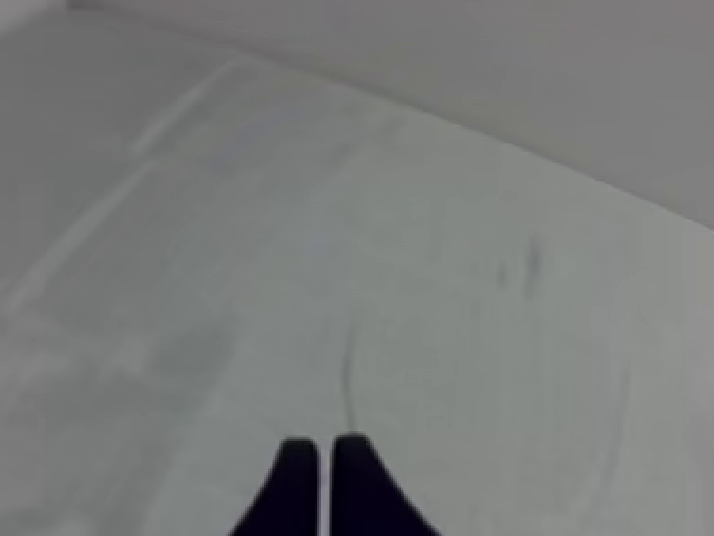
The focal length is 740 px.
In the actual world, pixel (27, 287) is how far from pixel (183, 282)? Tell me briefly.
That's roughly 3.6 inches.
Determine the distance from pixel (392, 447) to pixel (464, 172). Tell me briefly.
Estimated: 11.9 inches.
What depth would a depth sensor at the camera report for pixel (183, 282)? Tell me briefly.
Roughly 16.5 inches.
